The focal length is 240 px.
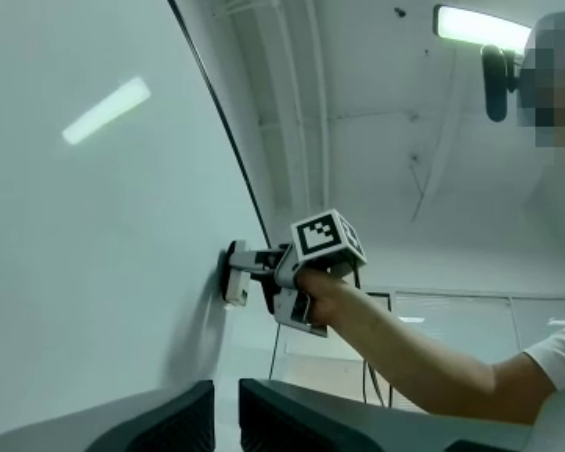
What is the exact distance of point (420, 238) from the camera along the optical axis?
253.5cm

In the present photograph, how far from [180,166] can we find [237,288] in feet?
0.682

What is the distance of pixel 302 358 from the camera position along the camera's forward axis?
205.6cm

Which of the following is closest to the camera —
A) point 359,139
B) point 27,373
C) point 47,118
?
point 27,373

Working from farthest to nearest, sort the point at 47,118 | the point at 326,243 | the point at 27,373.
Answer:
the point at 326,243
the point at 47,118
the point at 27,373

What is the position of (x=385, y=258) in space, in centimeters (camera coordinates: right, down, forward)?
(106.3, 30.8, 242.0)

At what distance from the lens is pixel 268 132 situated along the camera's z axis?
7.663 ft

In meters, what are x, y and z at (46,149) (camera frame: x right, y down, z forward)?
(-0.167, -0.067, 0.120)

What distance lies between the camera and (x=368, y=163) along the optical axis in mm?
2607

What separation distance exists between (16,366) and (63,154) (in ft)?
0.541

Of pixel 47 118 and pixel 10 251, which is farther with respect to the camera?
pixel 47 118

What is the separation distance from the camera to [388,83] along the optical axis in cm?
197.0

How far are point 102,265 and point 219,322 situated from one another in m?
0.262

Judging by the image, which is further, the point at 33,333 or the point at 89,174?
the point at 89,174

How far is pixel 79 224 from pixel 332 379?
236.1 cm

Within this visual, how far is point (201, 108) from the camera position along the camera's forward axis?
0.364 m

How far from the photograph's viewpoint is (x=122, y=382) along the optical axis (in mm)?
160

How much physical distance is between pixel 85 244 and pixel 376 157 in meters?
2.758

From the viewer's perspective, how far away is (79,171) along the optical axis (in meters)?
0.149

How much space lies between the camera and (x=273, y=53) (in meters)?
1.599

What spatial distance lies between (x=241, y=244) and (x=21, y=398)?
368 mm

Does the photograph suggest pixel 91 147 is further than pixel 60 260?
Yes

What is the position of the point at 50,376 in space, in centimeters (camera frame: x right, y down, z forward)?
(-16.4, 10.6, 9.5)
